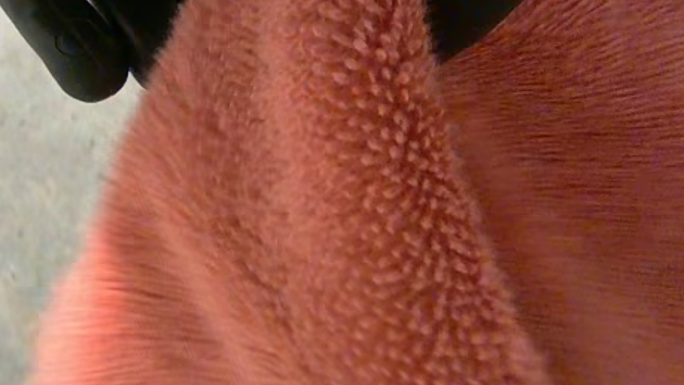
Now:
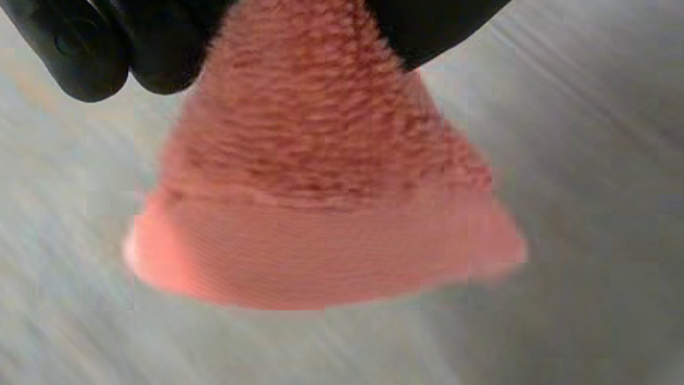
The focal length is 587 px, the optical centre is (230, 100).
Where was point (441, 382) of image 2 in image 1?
out of view
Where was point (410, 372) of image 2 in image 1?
out of view
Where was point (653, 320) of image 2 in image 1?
out of view
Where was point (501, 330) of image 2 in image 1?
out of view
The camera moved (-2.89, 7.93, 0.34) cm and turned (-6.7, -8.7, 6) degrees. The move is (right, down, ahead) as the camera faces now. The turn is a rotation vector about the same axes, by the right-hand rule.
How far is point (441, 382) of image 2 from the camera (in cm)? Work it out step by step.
Same point in image 1: out of view, so can't triangulate
Depth by eye ~ 50.4 cm
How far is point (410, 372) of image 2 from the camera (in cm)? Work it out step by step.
Same point in image 1: out of view, so can't triangulate
Depth by eye ~ 50.9 cm
